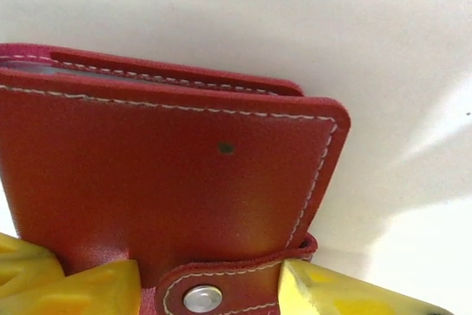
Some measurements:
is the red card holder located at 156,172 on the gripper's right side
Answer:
No
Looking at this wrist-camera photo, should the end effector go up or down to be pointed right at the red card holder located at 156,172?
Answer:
Up, toward the red card holder located at 156,172.
